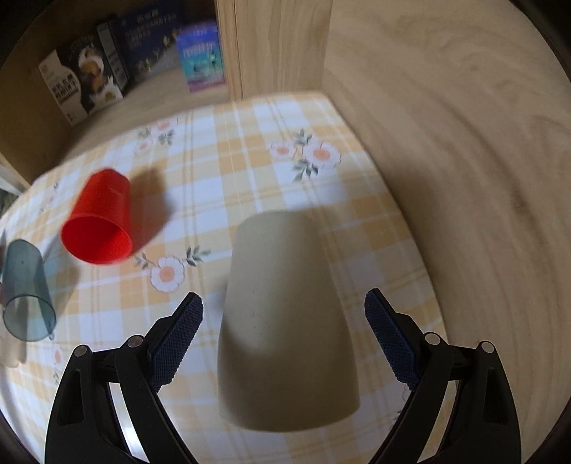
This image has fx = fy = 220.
Question: Say which is more distant from the camera: the point at <212, 324> or the point at <239, 212>.
[1] the point at <239, 212> [2] the point at <212, 324>
Answer: 1

Question: For my depth test, please say which of the point at <249, 316> and the point at <198, 221> is the farther object.
[1] the point at <198, 221> [2] the point at <249, 316>
Answer: 1

Question: Distance, the point at <249, 316> to the point at <212, 324>?
[1] 3.8 cm [2] 6.3 cm
Answer: 2

Question: how far apart the point at <113, 344> and the point at <373, 277>
[1] 21.1 cm [2] 10.6 cm
Answer: 1

Question: What's the distance from my viewpoint to the point at <373, 277>?
[1] 31.9 cm [2] 15.2 cm [3] 7.2 cm [4] 3.5 cm
Answer: 2

Question: Give me the range from the camera to the point at <449, 107>.
[1] 13.6 cm [2] 9.3 cm [3] 29.3 cm [4] 19.9 cm
Answer: 2

Question: Quick check: how far is the point at <198, 221> from the point at <449, 107>?
[1] 20.3 cm [2] 56.0 cm [3] 28.5 cm [4] 40.0 cm
Answer: 1

Question: I'd like the distance from the camera to the point at <113, 344>.
[1] 21.3 cm [2] 37.7 cm [3] 12.1 cm
Answer: 3

